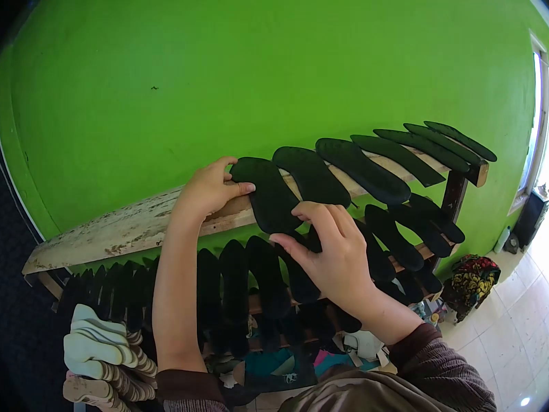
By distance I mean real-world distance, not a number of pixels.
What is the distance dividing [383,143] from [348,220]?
0.811ft

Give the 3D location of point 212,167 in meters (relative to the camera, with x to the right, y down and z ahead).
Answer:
(-0.081, -0.049, 0.263)

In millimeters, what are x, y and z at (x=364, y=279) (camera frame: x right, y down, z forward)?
(91, 75, 191)

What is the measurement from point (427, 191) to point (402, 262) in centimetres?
28.5

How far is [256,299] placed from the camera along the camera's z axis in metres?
0.411

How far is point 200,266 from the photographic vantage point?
0.507 metres

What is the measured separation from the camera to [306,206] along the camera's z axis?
19.9 cm

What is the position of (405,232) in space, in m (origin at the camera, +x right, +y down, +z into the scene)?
(0.326, 0.068, 0.451)

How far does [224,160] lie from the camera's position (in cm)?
30.0

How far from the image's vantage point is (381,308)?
212 mm

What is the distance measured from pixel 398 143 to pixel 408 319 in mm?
318

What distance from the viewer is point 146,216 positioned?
1.083 ft

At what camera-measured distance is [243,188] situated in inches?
11.68

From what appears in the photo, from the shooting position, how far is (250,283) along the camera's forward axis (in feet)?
1.464

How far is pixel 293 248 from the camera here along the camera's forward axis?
0.217 m
